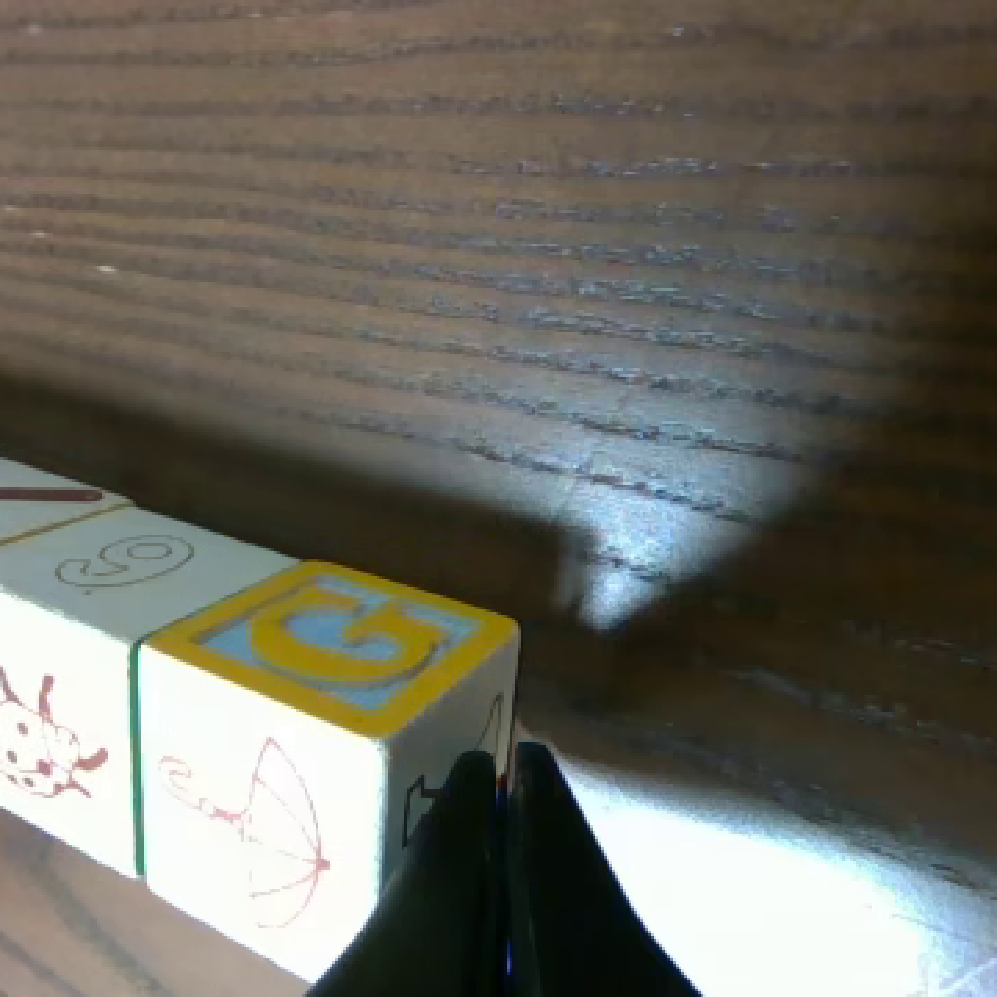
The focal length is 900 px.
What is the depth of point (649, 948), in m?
0.059
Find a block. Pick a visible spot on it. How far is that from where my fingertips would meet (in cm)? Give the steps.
Where the fingertips would meet: at (485, 824), depth ≈ 9.5 cm
Block: at (325, 682), depth ≈ 8.3 cm
Forward = object depth - fingertip depth = 8.3 - 9.5 = -1.2 cm
Right of the fingertips ≈ -1.5 cm
Down from the fingertips ≈ -1.7 cm
Total distance = √(forward² + right² + down²) = √((-1.2)² + (-1.5)² + (-1.7)²) = 2.6 cm
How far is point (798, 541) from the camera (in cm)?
8.6
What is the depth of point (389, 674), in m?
0.086
